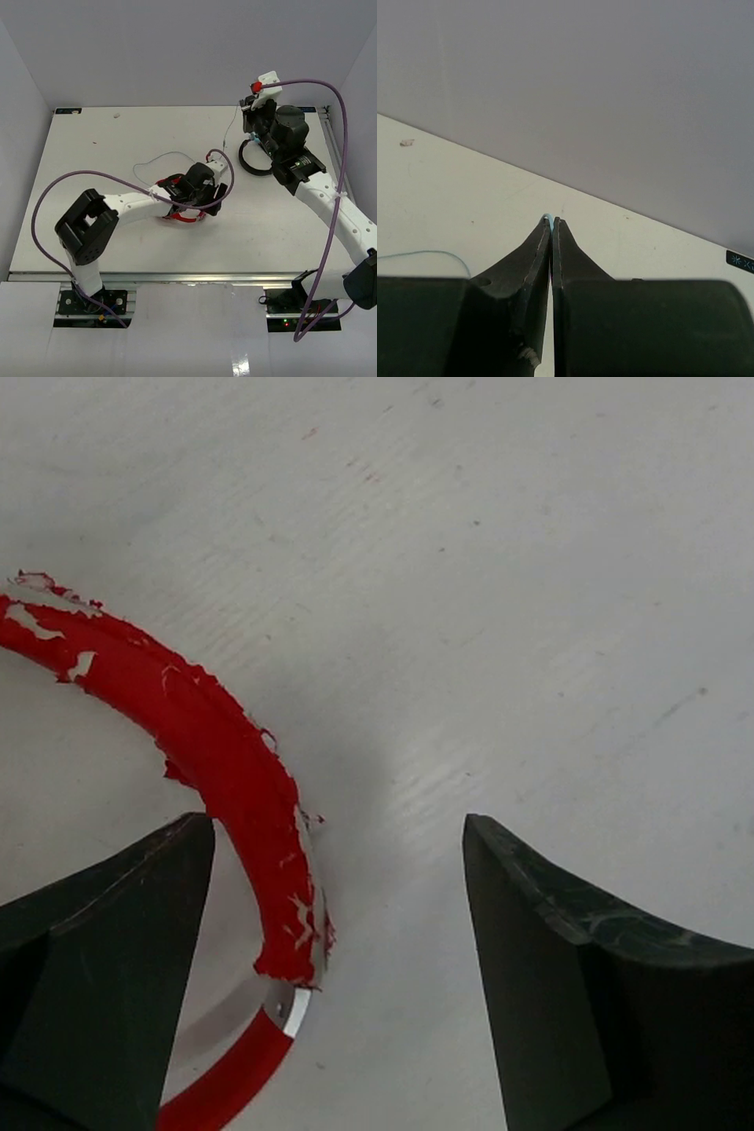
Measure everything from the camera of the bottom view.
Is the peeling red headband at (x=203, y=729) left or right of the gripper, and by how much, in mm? 33 mm left.
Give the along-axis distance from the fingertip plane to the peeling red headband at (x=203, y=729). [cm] 2.1 cm.
